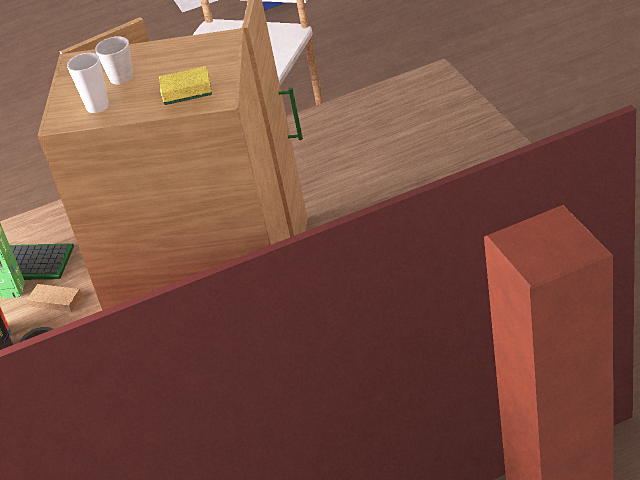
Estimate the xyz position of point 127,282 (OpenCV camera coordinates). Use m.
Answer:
(-0.424, 0.094, 2.733)

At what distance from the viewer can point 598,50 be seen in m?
4.835

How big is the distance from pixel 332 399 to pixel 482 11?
2.701 metres

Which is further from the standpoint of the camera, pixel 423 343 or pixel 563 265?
pixel 423 343

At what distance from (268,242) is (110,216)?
0.339 m

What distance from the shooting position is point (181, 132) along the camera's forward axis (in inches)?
97.42

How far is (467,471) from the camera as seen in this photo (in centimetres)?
329.0

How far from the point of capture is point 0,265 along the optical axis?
10.317ft

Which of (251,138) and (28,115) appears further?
(28,115)

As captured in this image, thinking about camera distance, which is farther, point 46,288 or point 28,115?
point 28,115

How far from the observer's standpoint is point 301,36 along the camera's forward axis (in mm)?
4367

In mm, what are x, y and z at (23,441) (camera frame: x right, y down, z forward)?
(-628, 427, 2629)

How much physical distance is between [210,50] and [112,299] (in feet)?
1.961

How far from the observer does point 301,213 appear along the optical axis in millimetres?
3186

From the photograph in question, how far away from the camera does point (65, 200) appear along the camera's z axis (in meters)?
2.582

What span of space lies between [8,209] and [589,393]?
9.731 feet

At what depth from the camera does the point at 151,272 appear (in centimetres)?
271.5
